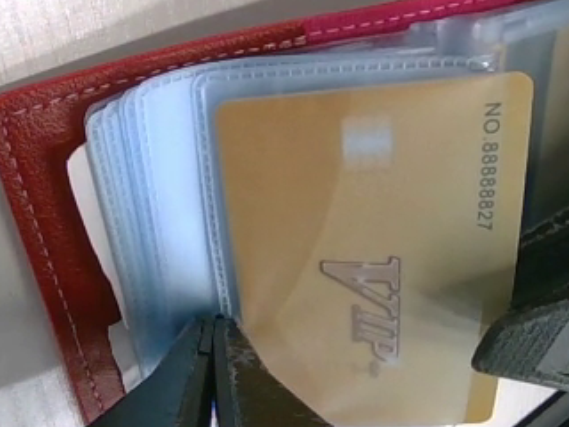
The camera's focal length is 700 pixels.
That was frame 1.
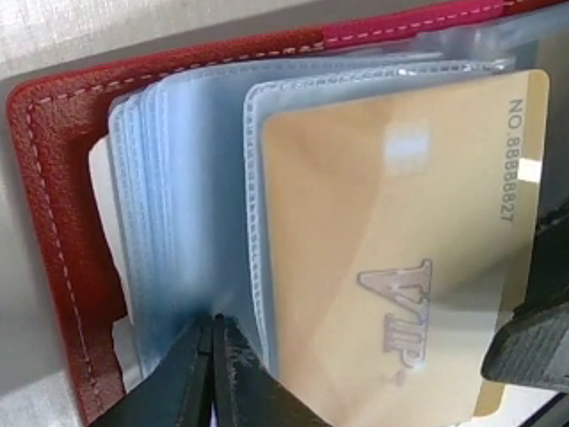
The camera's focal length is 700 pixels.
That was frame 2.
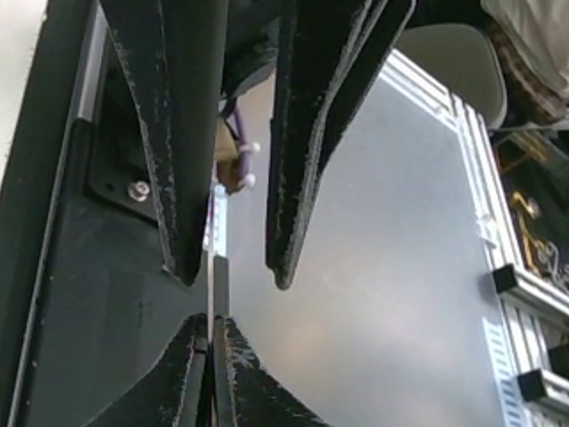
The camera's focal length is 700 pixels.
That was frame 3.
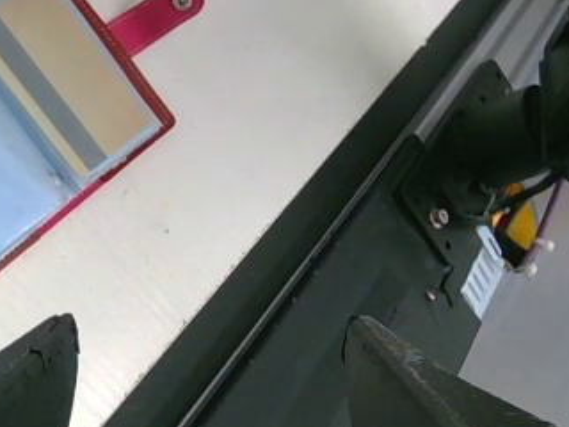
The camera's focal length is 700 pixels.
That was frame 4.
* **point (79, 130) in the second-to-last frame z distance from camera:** 0.450 meters
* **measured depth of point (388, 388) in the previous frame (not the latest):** 0.558 meters
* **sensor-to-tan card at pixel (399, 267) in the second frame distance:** 0.133 meters
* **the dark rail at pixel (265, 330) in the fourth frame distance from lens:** 0.378 meters
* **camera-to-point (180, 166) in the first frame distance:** 0.122 meters
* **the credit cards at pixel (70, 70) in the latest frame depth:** 0.323 meters
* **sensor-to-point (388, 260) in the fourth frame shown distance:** 0.453 meters
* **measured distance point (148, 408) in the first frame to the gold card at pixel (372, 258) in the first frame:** 0.058 meters
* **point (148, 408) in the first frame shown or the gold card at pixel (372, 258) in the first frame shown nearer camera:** Point (148, 408) in the first frame shown
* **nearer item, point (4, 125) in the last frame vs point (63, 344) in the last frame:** Point (63, 344) in the last frame
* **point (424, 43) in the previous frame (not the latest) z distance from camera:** 1.285 meters
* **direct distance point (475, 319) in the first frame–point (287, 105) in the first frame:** 0.058 meters
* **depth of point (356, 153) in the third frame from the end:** 0.121 meters
